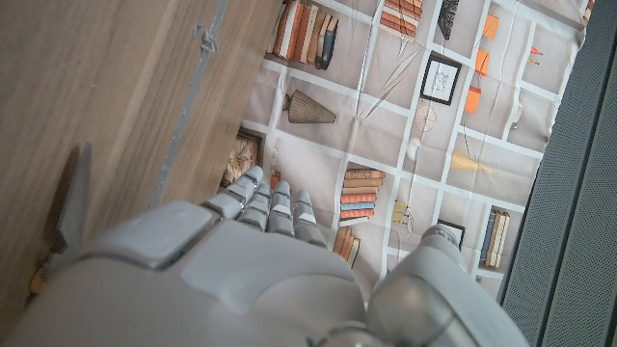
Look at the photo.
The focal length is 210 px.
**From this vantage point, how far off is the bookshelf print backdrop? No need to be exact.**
Roughly 63 cm.

